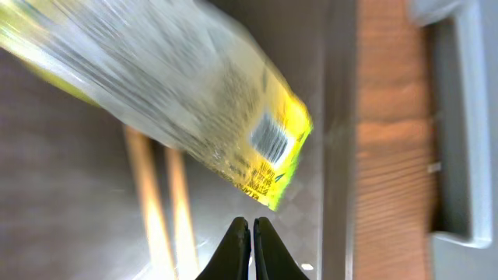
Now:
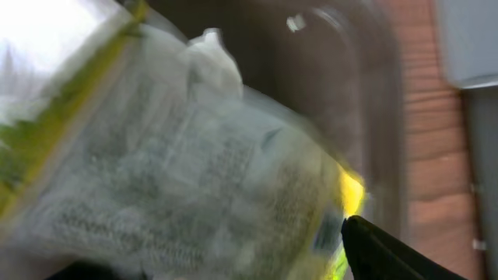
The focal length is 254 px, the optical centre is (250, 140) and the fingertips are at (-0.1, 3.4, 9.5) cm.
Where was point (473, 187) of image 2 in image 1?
[433, 116]
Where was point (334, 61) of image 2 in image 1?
out of view
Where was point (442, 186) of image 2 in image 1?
[400, 111]
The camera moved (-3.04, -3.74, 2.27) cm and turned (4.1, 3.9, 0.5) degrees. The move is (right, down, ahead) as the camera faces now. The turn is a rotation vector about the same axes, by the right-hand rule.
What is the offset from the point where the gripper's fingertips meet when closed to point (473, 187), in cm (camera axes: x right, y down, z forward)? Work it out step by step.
Same point in image 1: (433, 116)
Lens distortion: small
With the camera's turn undone = (433, 116) rotated by (-4.1, -3.9, -0.5) degrees = (407, 133)
Disparity in x = 407 - 473 = -66 px
Pixels from centre = 407 - 250 = 157 px
Depth = (focal length * move right - pixels from centre * move ahead) / disparity = (254 * (-3.04) - 157 * 2.27) / (-66) = (-772.16 - 356.39) / (-66) = -1128.55 / (-66) = 17.1 cm
Right of the camera: about 15.2 cm
Down from the camera: about 3.2 cm
From the fingertips = (right, down, depth) - fingertips = (15.2, 3.2, 17.1) - (-0.1, 3.4, 9.5) = (15.3, -0.2, 7.6) cm
Between the fingers? no
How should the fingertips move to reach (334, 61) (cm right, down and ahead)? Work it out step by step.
Same point in image 1: out of view, so can't triangulate
Estimated depth: about 13.4 cm
Right of the camera = (x - centre x) * depth / focal length = (334 - 250) * 13.4 / 254 = 4.4 cm
Down from the camera = (y - centre y) * depth / focal length = (61 - 140) * 13.4 / 254 = -4.2 cm
From the fingertips = (right, down, depth) - fingertips = (4.4, -4.2, 13.4) - (-0.1, 3.4, 9.5) = (4.5, -7.6, 3.9) cm
Between the fingers? no
